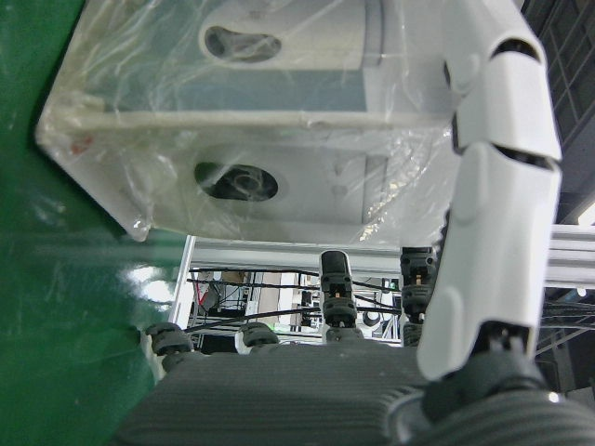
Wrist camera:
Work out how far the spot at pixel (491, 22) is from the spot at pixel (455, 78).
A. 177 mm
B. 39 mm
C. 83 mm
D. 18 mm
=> D.
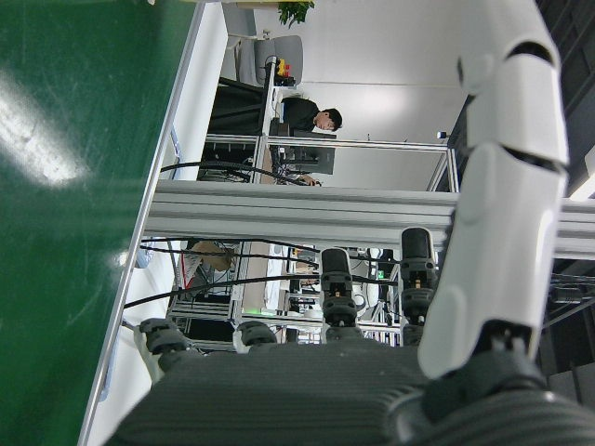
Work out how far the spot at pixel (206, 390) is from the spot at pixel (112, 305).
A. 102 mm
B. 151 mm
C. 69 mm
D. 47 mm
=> B.
